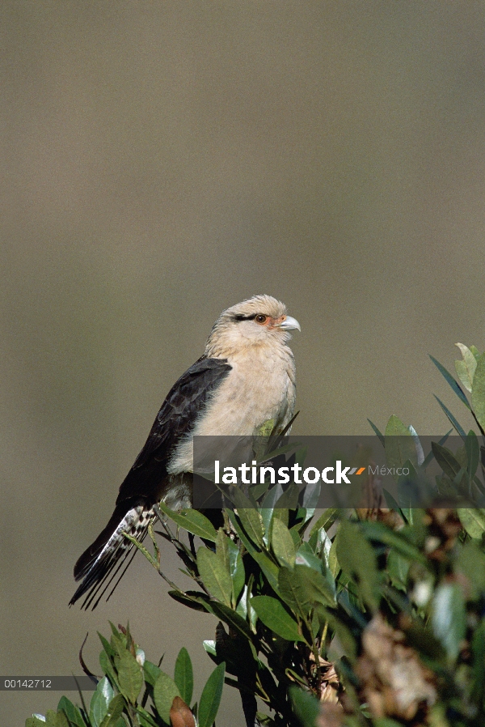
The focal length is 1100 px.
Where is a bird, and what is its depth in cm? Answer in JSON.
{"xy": [191, 411], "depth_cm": 108.4}
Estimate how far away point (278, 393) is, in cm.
106.8
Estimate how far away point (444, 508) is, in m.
0.550
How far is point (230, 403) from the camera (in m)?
1.071
